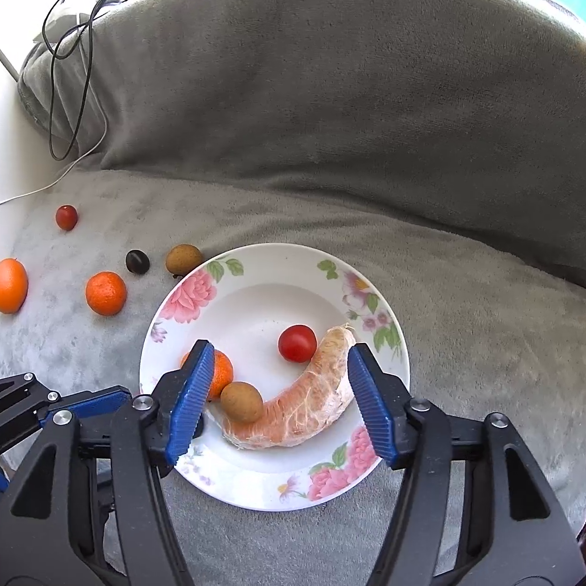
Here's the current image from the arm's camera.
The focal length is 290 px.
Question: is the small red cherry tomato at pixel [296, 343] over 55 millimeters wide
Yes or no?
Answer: No

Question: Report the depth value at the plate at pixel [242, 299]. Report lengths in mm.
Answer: Around 207 millimeters

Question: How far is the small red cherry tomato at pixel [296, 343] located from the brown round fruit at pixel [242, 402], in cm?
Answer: Around 5.1 centimeters

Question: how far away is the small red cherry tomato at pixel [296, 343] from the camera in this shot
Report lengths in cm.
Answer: Around 17.9 centimeters

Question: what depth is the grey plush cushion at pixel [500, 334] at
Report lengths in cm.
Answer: Around 16.8 centimeters

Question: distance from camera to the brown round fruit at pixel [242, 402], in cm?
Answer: Around 16.0 centimeters

